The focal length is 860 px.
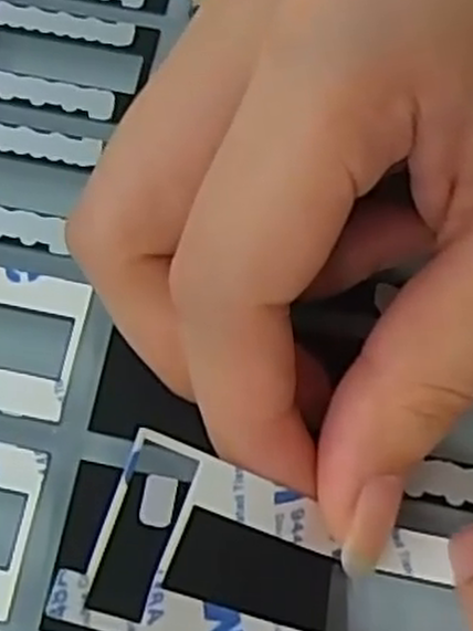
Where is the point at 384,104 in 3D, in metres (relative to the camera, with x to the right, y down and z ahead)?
(0.020, -0.028, 0.115)

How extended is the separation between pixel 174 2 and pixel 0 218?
66 mm

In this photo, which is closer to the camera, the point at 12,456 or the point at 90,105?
the point at 12,456

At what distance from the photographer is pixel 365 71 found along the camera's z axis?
11.4cm

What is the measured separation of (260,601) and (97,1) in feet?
0.436

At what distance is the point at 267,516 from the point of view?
0.138 m

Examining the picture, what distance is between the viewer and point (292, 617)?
0.471ft

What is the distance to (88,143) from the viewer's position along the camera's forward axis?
6.96 inches

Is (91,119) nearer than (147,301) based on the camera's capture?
No

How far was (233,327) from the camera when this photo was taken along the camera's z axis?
0.410ft

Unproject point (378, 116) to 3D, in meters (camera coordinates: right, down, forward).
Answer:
(0.019, -0.027, 0.116)

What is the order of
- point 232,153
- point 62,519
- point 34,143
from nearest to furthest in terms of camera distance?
point 232,153 < point 62,519 < point 34,143

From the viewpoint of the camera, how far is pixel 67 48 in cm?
18.9

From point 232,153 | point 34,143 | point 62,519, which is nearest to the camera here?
point 232,153

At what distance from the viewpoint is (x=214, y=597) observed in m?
0.136

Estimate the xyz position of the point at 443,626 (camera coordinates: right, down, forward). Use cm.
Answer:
(3.5, 5.3, 15.9)

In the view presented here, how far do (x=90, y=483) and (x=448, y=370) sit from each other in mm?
63

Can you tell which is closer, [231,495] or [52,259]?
[231,495]

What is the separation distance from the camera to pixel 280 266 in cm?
12.1

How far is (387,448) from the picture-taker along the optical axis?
0.139 m

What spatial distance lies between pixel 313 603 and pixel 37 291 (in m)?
0.073

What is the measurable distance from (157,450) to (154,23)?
9.8 centimetres

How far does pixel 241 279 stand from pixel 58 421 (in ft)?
0.172
